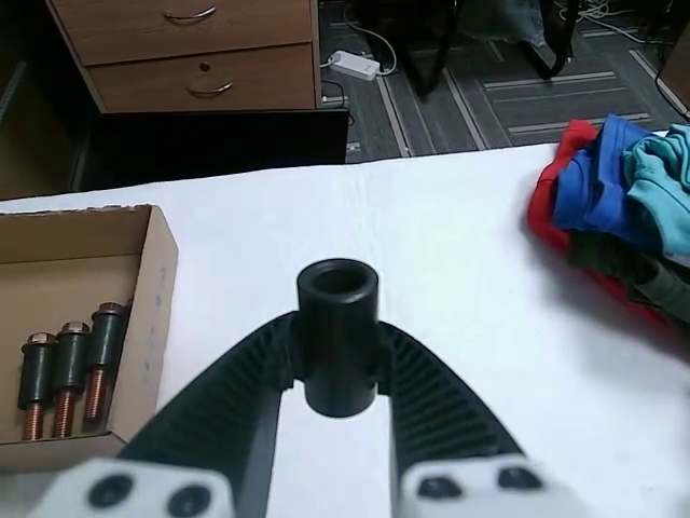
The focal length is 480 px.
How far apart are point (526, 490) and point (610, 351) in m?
0.277

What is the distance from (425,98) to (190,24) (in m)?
0.794

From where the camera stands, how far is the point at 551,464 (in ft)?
0.898

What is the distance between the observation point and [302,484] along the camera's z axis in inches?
10.52

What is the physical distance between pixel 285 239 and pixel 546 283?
192 millimetres

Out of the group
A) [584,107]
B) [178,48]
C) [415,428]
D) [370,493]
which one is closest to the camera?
[415,428]

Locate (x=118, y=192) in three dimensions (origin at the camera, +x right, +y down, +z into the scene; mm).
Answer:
(-194, -55, 400)

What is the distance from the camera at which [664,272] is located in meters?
0.285

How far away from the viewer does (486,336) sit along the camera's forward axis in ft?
1.045

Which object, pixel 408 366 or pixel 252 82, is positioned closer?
pixel 408 366

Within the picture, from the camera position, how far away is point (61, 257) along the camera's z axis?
0.369 meters

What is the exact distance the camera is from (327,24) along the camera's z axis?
1.849 meters

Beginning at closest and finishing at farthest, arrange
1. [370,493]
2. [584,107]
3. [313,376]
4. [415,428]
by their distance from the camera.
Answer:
[415,428] < [313,376] < [370,493] < [584,107]

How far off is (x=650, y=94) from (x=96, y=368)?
6.097 feet

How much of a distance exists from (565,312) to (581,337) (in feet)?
0.064

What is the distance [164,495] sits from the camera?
0.234 feet

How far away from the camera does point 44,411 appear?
0.295 m

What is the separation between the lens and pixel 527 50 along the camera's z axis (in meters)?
1.765

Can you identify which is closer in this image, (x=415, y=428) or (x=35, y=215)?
(x=415, y=428)

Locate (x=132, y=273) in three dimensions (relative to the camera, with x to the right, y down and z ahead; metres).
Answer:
(-0.165, 0.011, 0.362)

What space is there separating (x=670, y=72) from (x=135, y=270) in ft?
6.152

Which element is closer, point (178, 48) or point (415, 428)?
point (415, 428)

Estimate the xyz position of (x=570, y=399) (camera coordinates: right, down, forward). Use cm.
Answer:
(13.1, 8.5, 29.4)
